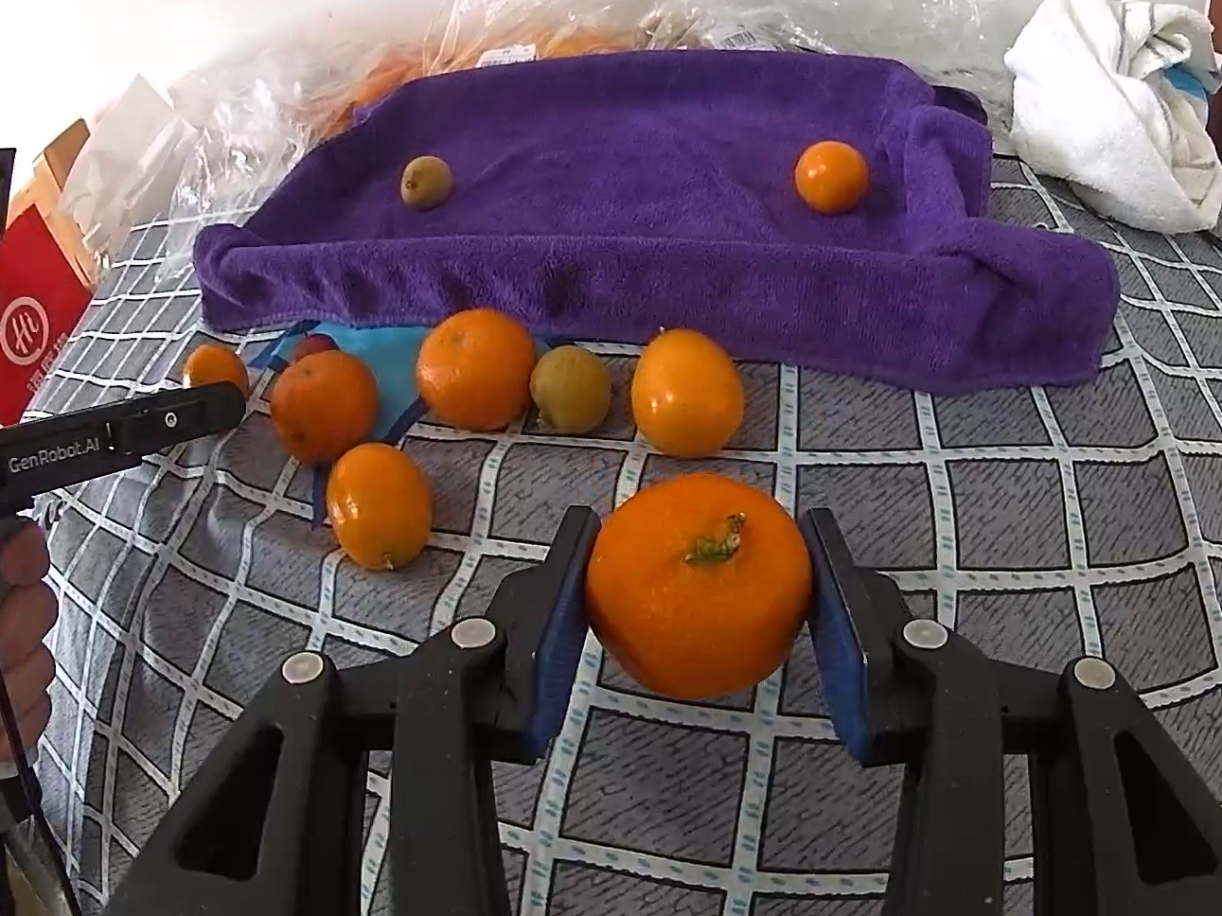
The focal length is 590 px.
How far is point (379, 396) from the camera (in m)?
0.18
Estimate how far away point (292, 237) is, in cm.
24.4
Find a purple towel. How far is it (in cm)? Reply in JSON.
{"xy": [621, 199], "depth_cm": 25.3}
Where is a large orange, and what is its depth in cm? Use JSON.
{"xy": [695, 613], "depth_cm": 8.6}
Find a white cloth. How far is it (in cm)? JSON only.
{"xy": [1115, 83], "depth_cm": 20.5}
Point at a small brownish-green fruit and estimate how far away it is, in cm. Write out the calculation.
Location: (569, 382)
Edges: (570, 345), (570, 434)
Span in pixels = 434 - 345 = 89 px
True span ≈ 2.6 cm
Depth = focal length · true span / span in pixels = 590 · 2.6 / 89 = 17.2 cm
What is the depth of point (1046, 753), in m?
0.06
